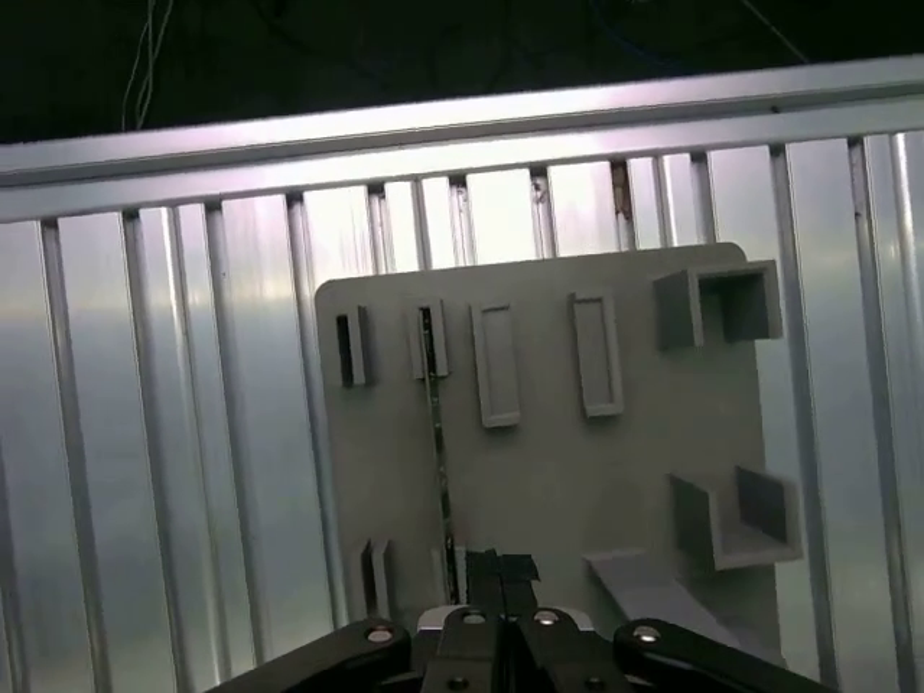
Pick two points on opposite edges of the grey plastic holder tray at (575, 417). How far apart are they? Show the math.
Real size ≈ 20.6 cm
Edges: (334, 481), (761, 444)
Size in pixels = sqrt((761 - 334)^2 + (481 - 444)^2) = 429 px
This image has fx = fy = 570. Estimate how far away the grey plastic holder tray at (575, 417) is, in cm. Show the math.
Distance from the camera = focal length * real size / size in pixels = 570 * 20.6 / 429 = 27.4 cm
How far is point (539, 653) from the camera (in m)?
0.102
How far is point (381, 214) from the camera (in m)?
0.283
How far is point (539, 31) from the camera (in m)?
1.102
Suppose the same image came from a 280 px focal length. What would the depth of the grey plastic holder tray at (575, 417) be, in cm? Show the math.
Distance from the camera = focal length * real size / size in pixels = 280 * 20.6 / 429 = 13.4 cm
